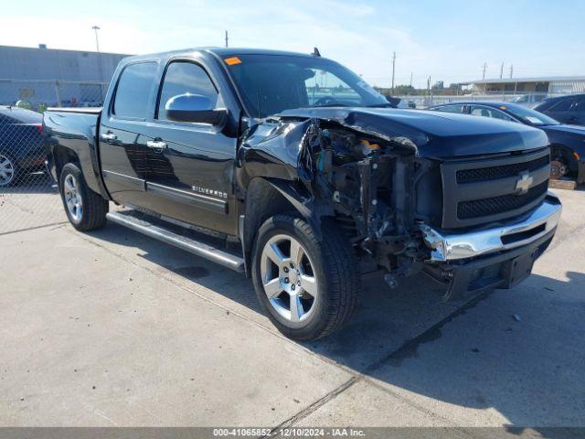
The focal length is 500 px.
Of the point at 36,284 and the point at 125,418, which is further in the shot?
the point at 36,284

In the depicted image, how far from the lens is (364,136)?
305cm

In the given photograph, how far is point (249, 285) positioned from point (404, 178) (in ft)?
7.01

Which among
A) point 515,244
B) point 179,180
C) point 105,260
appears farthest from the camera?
point 105,260

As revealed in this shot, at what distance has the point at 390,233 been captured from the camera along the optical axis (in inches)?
114

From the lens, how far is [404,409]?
2795mm

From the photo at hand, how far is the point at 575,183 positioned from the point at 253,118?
719cm

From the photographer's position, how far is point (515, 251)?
10.2ft

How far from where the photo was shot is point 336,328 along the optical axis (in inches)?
128

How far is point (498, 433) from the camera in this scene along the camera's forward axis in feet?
8.52

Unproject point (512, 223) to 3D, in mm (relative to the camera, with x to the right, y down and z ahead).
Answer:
(1384, 26, 3152)

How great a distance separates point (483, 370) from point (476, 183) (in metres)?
1.20

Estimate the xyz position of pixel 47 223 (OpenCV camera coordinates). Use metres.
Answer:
(-3.39, 0.06, 6.92)

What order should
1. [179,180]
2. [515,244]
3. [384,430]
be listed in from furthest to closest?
[179,180] → [515,244] → [384,430]

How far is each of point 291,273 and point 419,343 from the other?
40.4 inches

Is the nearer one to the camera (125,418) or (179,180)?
(125,418)

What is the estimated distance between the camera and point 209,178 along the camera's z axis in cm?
400

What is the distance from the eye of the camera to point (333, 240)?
3.08 meters

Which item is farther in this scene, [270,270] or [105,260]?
[105,260]

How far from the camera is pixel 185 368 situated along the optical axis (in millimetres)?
3221

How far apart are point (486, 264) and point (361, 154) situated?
976 mm

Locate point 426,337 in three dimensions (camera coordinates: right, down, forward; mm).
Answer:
(957, 846, 3580)

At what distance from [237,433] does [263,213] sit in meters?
1.54
